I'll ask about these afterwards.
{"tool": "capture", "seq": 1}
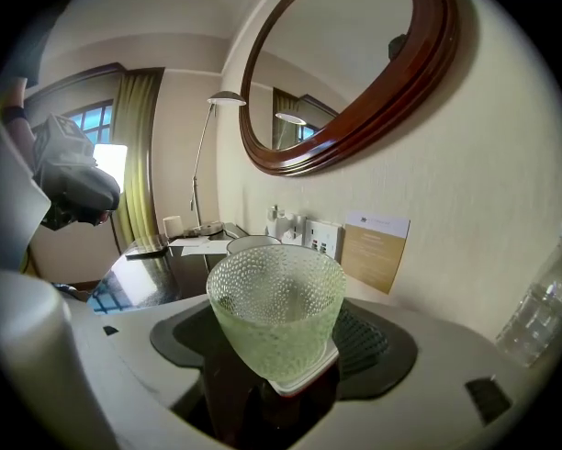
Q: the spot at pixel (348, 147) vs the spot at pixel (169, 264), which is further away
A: The spot at pixel (169, 264).
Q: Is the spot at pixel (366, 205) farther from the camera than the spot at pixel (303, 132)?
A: No.
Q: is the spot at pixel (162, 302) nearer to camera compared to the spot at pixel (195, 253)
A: Yes.
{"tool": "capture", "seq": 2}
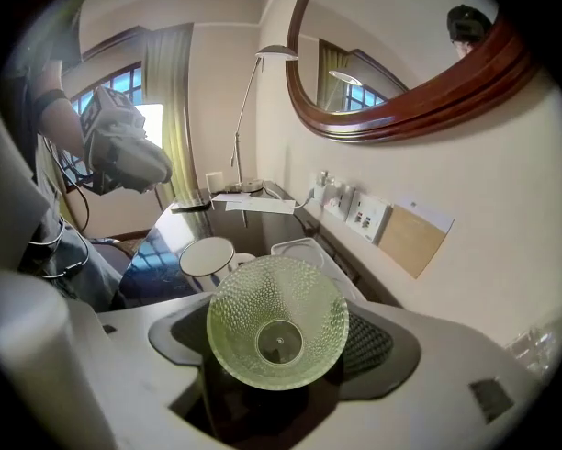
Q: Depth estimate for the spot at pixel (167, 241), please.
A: 32.9cm.
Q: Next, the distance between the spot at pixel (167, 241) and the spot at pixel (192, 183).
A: 107.9cm.
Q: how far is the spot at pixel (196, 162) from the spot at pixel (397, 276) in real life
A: 149.9cm.
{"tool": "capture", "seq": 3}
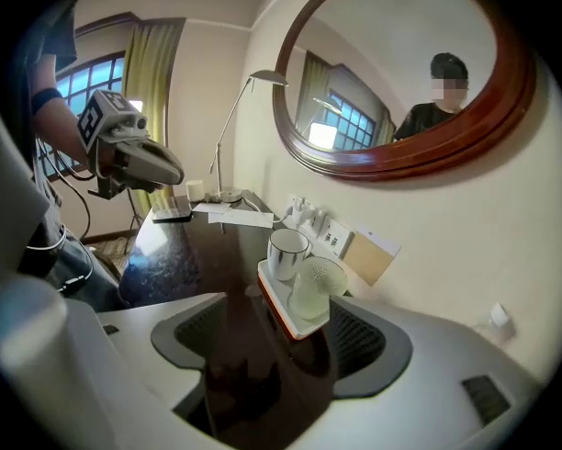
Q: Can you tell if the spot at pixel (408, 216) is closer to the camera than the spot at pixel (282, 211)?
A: Yes.
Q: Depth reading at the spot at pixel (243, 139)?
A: 93.7cm.
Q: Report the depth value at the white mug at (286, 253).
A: 23.6cm.
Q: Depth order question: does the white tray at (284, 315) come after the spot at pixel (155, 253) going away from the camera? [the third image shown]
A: No.
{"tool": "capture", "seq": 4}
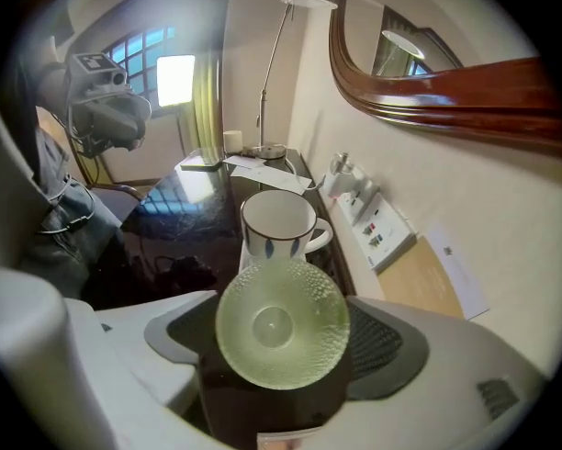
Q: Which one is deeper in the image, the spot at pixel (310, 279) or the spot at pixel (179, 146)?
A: The spot at pixel (179, 146).
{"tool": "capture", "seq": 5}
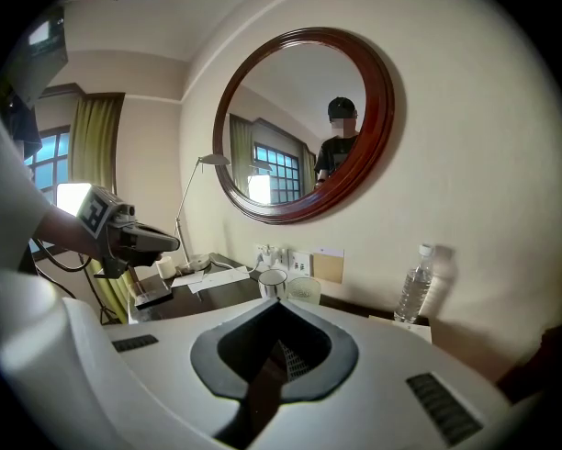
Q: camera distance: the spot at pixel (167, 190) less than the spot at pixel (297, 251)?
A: No.
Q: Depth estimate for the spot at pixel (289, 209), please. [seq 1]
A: 36.1cm.
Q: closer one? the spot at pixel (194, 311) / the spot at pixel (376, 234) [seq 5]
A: The spot at pixel (376, 234).
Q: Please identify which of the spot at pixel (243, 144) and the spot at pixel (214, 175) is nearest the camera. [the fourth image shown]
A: The spot at pixel (214, 175).
